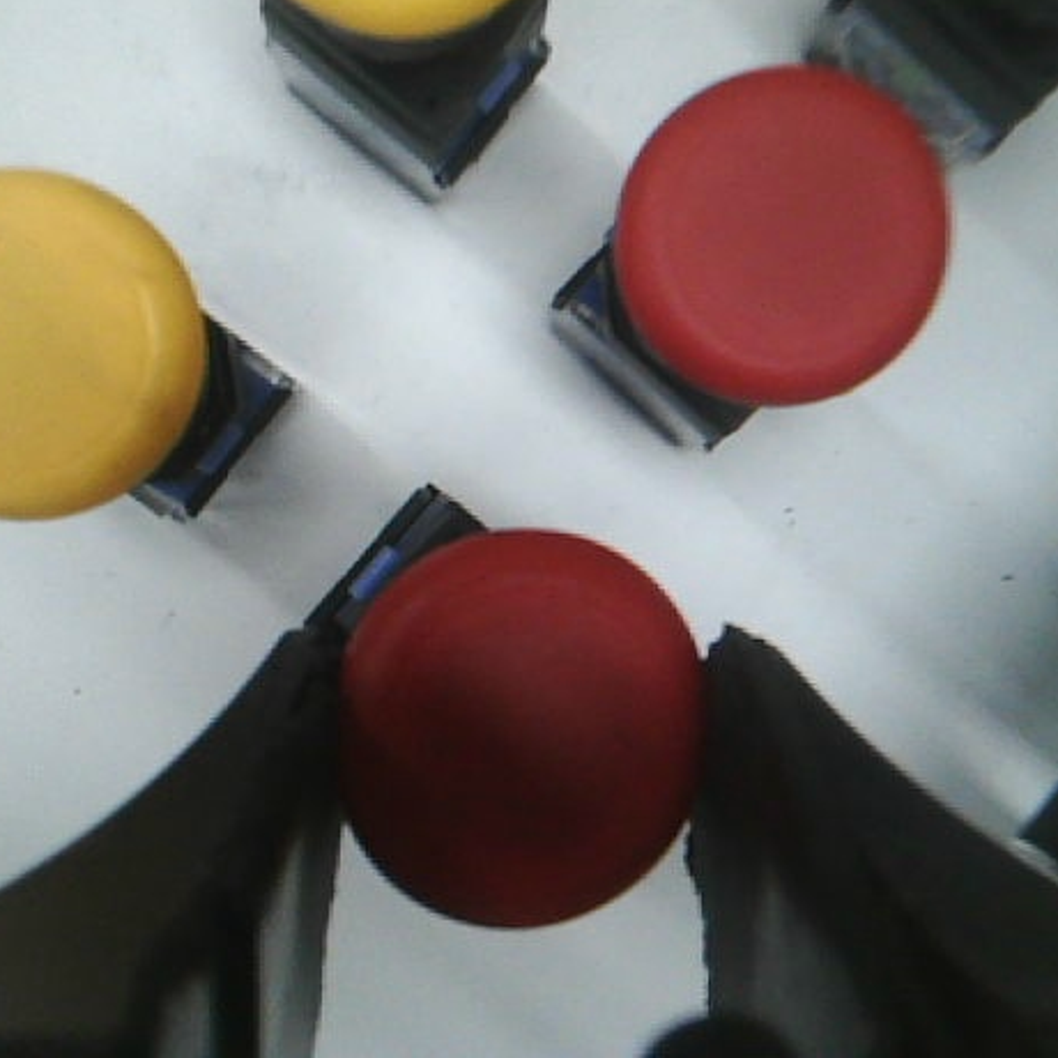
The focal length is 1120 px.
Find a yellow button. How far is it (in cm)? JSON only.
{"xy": [24, 327], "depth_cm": 12.2}
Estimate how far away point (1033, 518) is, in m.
0.209
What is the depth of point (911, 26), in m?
0.175
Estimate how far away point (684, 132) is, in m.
0.128
